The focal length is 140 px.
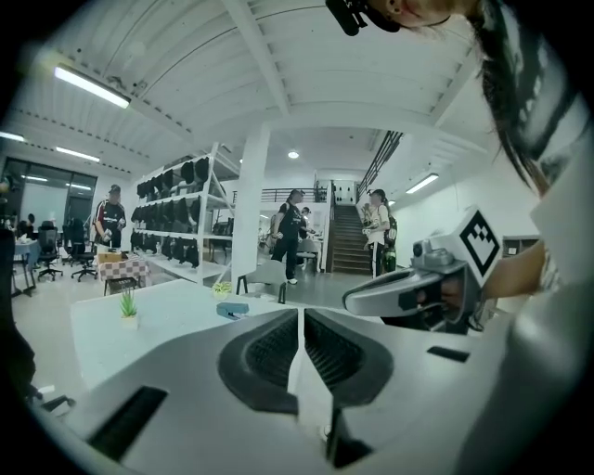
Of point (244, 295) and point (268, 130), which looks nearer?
point (244, 295)

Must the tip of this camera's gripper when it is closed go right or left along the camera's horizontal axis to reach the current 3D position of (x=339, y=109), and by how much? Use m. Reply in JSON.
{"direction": "right", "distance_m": 0.541}

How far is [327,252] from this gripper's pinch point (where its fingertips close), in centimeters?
348.4

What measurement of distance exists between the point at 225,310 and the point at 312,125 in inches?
86.25

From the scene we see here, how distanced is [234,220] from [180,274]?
0.893 metres

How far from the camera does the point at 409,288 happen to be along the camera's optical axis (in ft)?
0.349

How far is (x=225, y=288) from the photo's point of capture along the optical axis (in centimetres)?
55.8

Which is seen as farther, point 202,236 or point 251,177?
point 251,177

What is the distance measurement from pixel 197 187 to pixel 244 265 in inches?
42.87

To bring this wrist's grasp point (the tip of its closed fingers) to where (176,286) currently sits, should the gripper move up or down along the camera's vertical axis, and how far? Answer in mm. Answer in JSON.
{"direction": "down", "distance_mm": 210}

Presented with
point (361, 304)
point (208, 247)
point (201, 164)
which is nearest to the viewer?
point (361, 304)

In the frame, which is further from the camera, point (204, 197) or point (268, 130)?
point (268, 130)

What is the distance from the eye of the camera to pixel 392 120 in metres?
1.302

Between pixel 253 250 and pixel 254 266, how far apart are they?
21.0 centimetres

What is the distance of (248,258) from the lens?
1639 mm

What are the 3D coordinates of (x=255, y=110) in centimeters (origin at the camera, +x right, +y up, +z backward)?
(-64.5, 195.3, -166.3)

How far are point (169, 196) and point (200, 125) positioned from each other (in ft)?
4.947

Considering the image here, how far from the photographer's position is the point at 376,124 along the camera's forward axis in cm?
139.7

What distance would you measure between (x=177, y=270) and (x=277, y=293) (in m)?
1.194

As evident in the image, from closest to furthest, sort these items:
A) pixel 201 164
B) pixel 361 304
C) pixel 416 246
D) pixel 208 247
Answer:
pixel 361 304 < pixel 416 246 < pixel 201 164 < pixel 208 247

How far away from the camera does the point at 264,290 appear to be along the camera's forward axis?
153.7 centimetres

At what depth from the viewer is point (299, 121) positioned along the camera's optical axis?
5.314ft

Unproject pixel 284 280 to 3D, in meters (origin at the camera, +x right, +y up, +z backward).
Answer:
(-0.138, -0.453, -1.424)

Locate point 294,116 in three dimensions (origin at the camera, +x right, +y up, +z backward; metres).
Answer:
(-0.042, 1.695, -1.591)

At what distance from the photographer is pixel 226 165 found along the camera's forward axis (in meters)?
1.491

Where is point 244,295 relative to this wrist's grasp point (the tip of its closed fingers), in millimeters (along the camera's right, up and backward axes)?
(-582, -575, -1286)

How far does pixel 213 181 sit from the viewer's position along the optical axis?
1333mm
